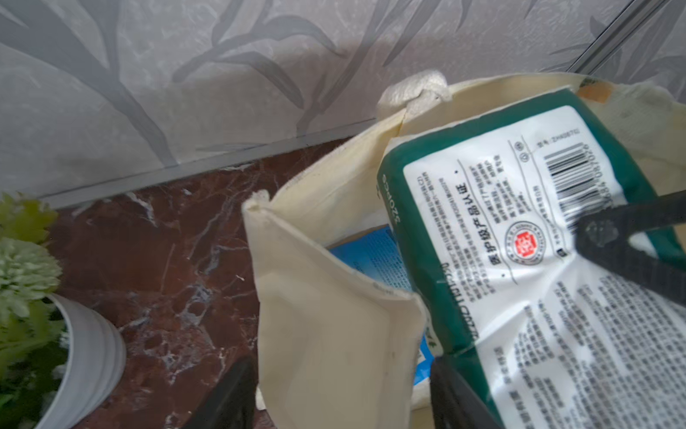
Q1. Looking at this photo, what's the depth of pixel 465,230?
A. 44.3 centimetres B. 11.7 centimetres C. 22.7 centimetres
A1. B

Q2. How distant is pixel 183,147 from pixel 465,230?
A. 42.9 centimetres B. 62.8 centimetres
A2. A

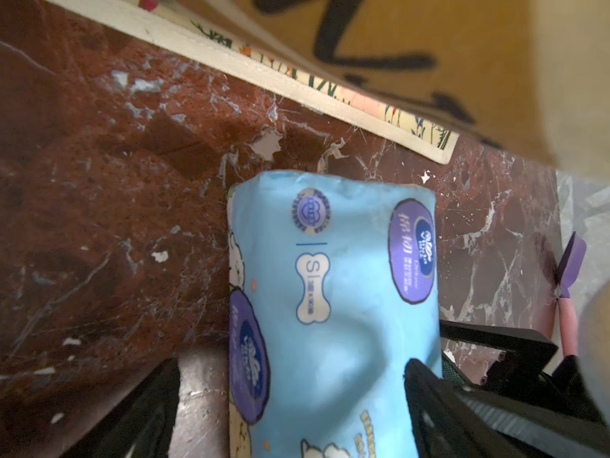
Q3. Looking at this photo, what's the depth of pixel 203,309?
A. 3.1 centimetres B. 12.3 centimetres C. 6.1 centimetres D. 1.5 centimetres
A3. B

Q4. How distant is pixel 265,334 from pixel 397,255?
A. 13.3 centimetres B. 6.2 centimetres C. 2.9 centimetres
A4. B

